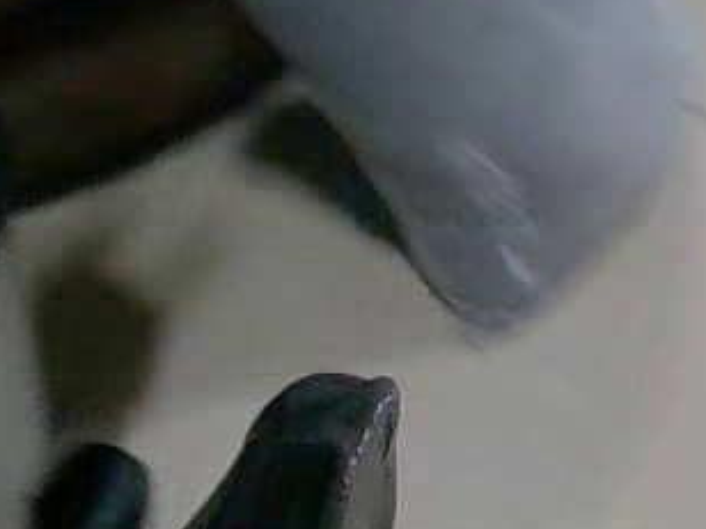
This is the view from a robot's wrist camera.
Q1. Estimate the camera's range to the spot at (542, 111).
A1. approximately 47.0 centimetres

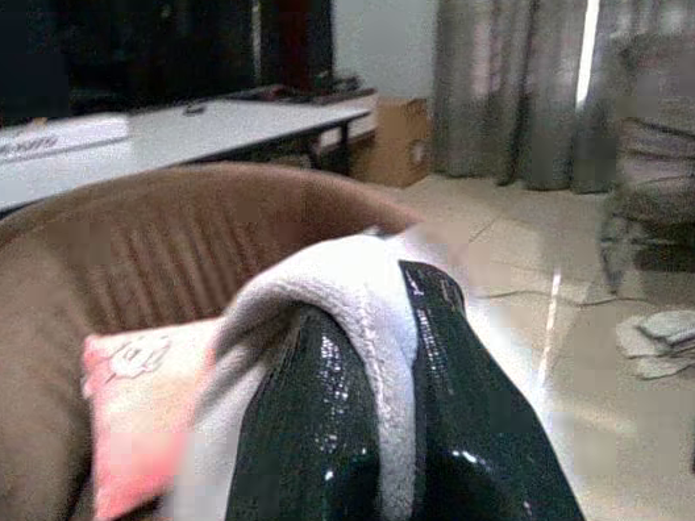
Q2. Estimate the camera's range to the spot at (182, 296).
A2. approximately 89.8 centimetres

